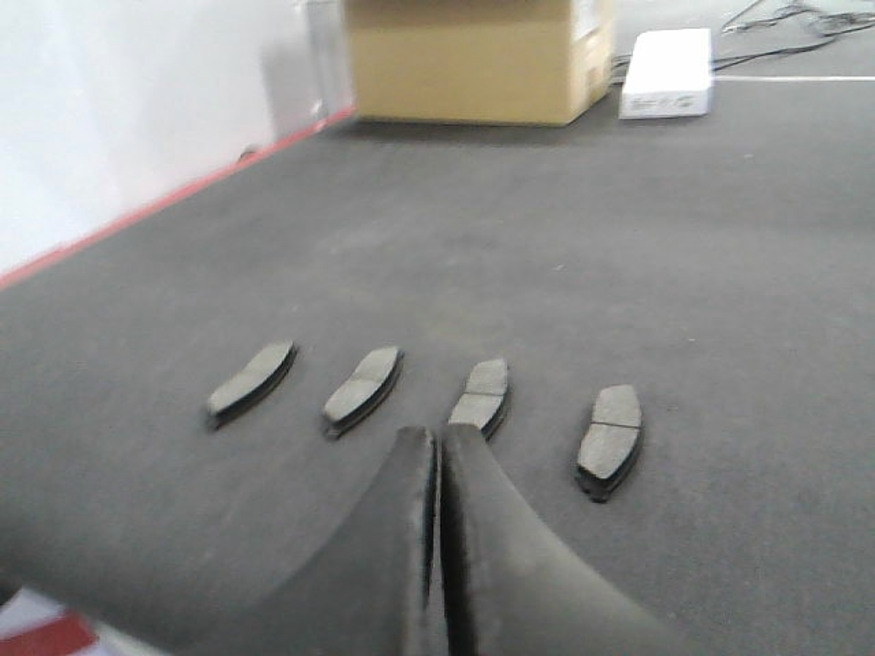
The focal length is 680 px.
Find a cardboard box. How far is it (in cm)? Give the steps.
Location: (432, 60)
Endpoints: (352, 62), (611, 62)
Size in pixels = 611 - 352 = 259 px
Actual size ≈ 50.3 cm
Distance from the camera = focal length * actual size / size in pixels = 680 * 50.3 / 259 = 132.1 cm
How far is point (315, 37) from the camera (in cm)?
143.8
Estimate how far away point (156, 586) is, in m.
0.431
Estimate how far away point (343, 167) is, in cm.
112.3
